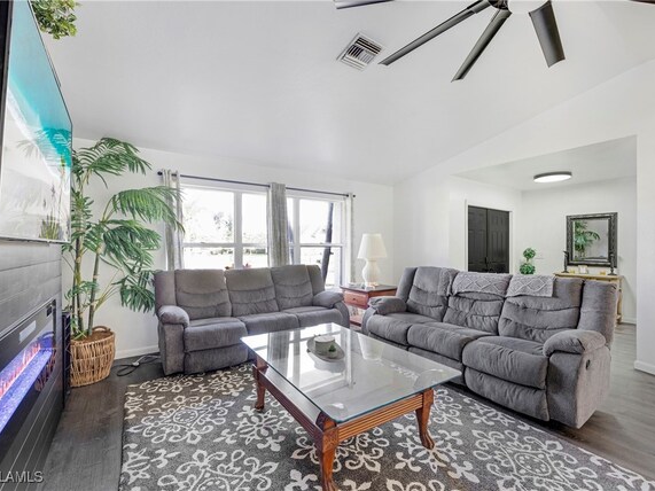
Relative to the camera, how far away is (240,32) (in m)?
2.30

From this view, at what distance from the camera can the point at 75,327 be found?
2929 mm

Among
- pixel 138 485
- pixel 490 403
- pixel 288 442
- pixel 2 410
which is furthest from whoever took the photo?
pixel 490 403

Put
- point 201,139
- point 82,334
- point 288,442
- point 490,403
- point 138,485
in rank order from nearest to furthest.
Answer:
point 138,485 → point 288,442 → point 490,403 → point 82,334 → point 201,139

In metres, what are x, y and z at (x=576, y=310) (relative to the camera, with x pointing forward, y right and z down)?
(2.54, 1.97, 0.51)

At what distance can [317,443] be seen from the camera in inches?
61.4

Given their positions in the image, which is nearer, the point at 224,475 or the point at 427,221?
the point at 224,475

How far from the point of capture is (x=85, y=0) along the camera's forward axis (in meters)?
1.94

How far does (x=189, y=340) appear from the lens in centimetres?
290

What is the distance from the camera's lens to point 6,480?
1.13 meters

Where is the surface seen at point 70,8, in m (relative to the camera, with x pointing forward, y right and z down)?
(1.41, -1.12, -1.03)

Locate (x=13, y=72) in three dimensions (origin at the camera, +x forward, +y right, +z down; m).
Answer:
(1.08, -1.05, -0.57)

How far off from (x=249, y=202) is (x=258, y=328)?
1.89 m

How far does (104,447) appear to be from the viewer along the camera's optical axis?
1.95 m

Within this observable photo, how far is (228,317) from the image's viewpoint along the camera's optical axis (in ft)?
11.6

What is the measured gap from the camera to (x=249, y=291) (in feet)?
12.7

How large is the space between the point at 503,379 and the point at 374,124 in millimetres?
2875

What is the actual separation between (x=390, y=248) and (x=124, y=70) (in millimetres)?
4518

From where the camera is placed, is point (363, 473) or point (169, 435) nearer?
point (363, 473)

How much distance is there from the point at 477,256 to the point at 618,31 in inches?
133

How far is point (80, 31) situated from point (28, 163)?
4.80ft

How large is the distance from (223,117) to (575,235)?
19.3ft
